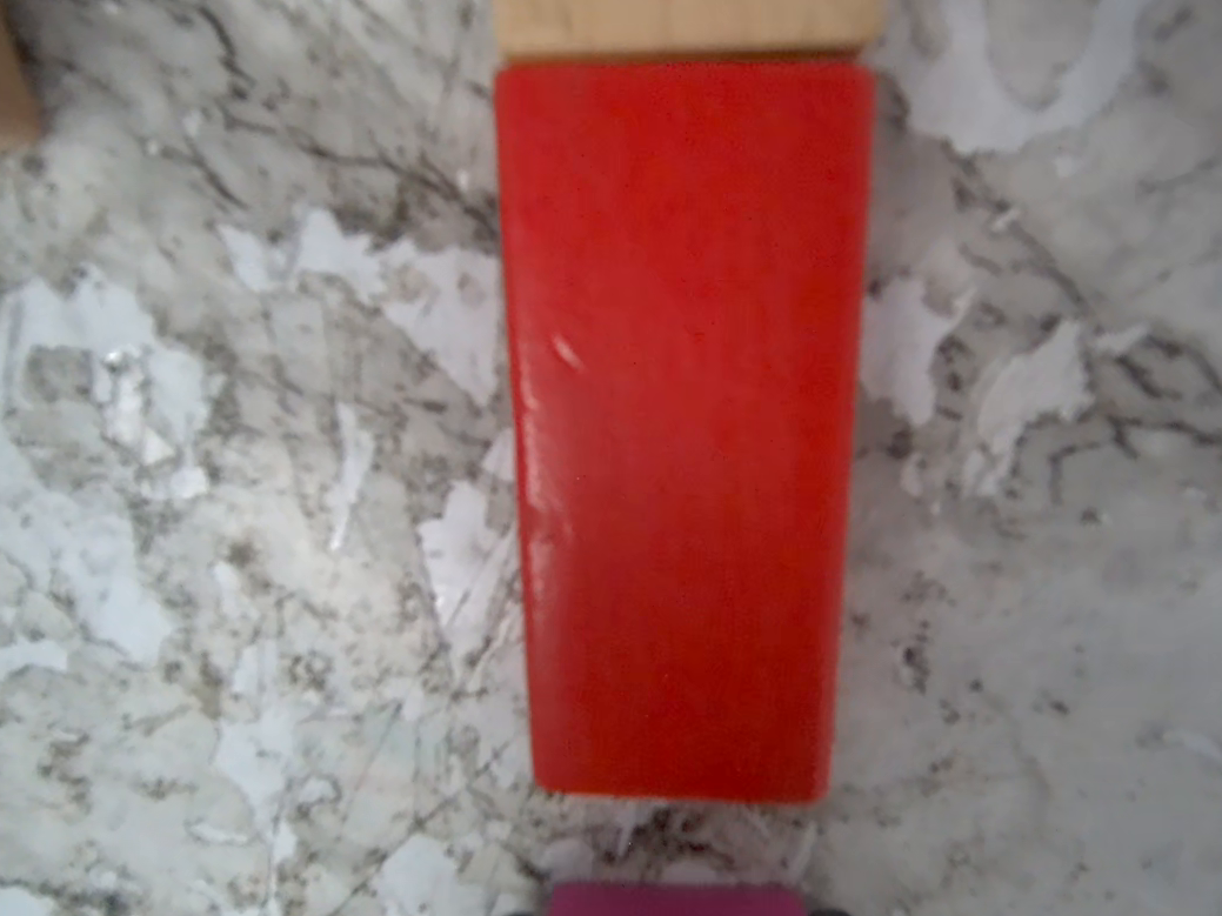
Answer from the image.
- What's the physical length of the red block at 683,176 in cm?
- Probably 5.9 cm.
- I'm about to grab the red block at 683,176. How wide is it in cm?
- About 2.8 cm.
- I want to know how far the red block at 683,176 is from the camera. (in cm)
- I'd estimate 6.1 cm.
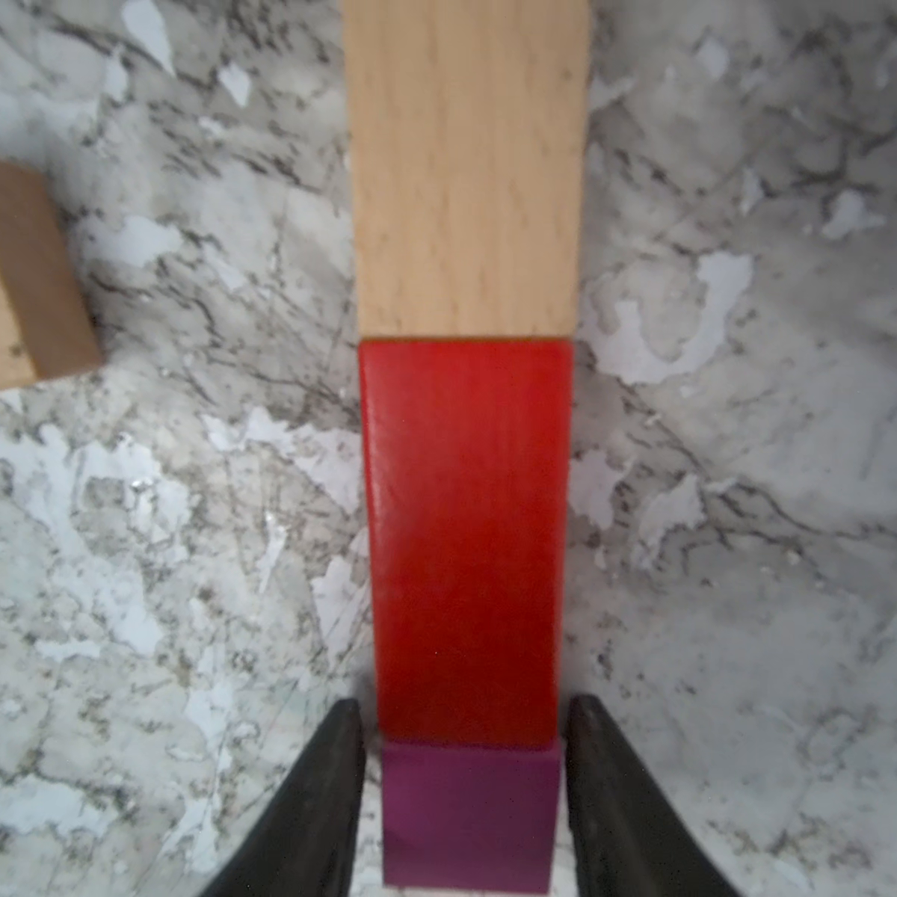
- I want to know how far the red block at 465,406 is from the camera. (in cm)
- I'd estimate 6.9 cm.
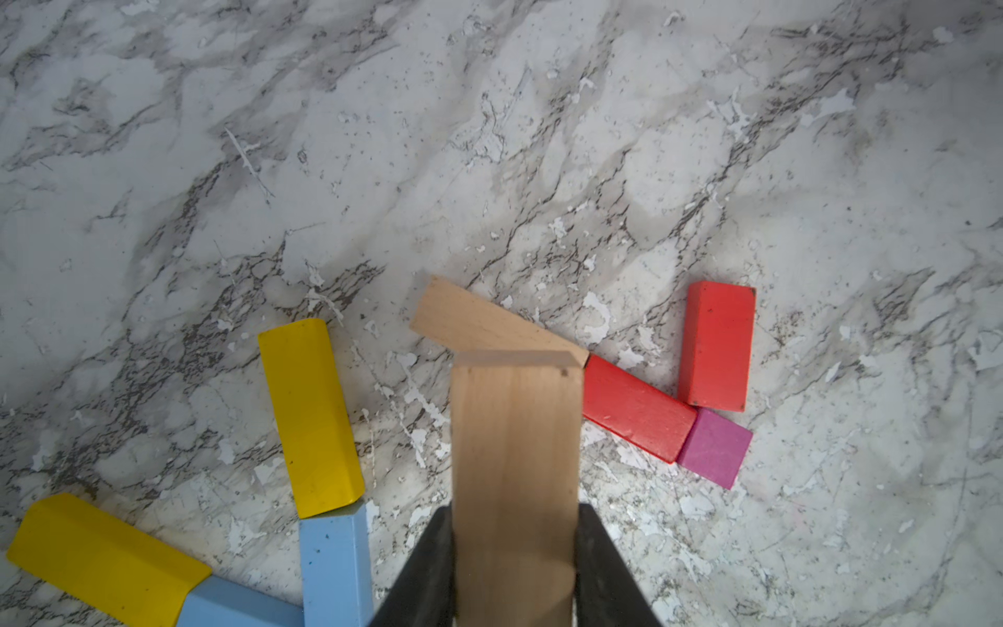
- I want to know how far the magenta cube is from the camera. (in cm)
- I'd estimate 17.7 cm.
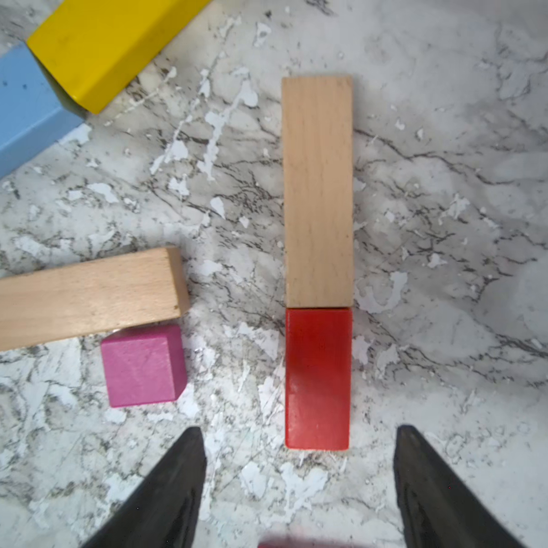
- I want to know how far the red block at 318,328 is from the camera. (in cm)
- I'd estimate 13.4 cm.
